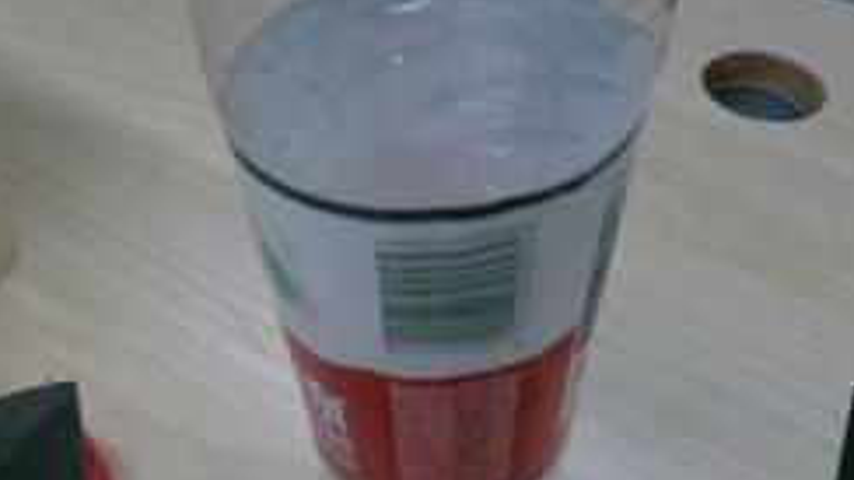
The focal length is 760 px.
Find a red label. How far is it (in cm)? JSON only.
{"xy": [442, 446], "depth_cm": 14.4}
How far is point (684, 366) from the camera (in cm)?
23.4
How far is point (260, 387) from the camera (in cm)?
23.3
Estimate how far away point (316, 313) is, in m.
0.121
